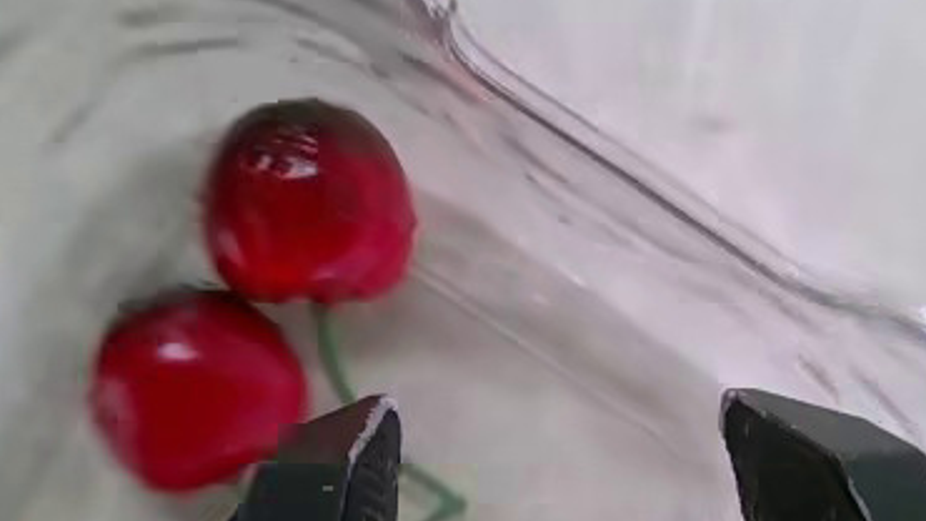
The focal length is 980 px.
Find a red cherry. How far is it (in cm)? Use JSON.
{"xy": [309, 216], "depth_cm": 13.9}
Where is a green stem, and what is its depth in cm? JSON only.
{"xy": [446, 504], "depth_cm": 16.7}
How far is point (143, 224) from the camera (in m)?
0.158
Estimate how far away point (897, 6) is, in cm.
16.6
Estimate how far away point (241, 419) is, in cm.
14.8
